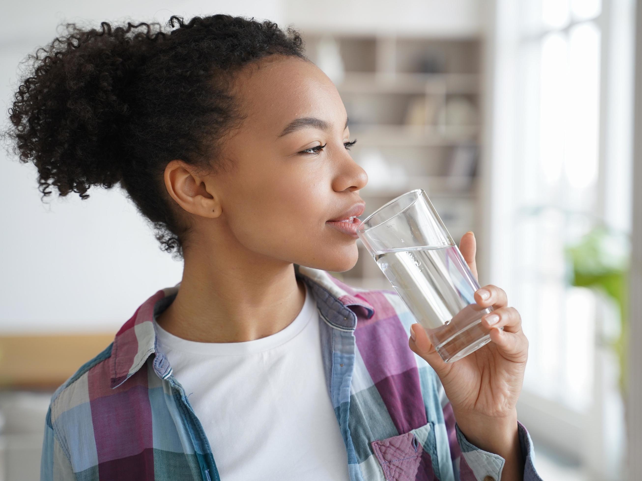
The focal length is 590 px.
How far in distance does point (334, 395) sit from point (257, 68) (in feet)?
1.94

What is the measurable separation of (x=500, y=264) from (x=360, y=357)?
3693 millimetres

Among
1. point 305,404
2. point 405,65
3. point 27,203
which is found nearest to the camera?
point 305,404

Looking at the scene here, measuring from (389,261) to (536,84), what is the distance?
3.93 m

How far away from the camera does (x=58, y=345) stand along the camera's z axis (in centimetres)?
414

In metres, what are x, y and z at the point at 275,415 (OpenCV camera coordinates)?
(-0.08, 0.30, 1.02)

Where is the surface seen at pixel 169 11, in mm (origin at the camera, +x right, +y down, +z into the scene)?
(-1095, -1653, 4306)

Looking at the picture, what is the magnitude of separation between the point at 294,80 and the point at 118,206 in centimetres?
345

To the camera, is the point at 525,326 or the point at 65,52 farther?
the point at 525,326

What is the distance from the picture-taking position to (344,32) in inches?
180

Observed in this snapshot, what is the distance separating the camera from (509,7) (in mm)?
4425

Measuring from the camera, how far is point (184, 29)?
1109mm

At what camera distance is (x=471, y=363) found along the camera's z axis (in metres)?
0.97

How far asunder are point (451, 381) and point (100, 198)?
3675 millimetres

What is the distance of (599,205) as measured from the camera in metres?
3.41

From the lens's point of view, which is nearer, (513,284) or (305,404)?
(305,404)

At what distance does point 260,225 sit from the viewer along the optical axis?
1006mm

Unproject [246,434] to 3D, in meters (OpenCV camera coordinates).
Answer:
(-0.13, 0.33, 1.01)

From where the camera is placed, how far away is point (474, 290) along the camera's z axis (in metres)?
0.85

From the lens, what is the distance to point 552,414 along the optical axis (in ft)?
12.9

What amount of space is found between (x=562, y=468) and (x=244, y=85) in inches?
126

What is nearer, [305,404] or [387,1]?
[305,404]

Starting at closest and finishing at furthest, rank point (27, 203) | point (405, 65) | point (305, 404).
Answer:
point (305, 404) < point (27, 203) < point (405, 65)
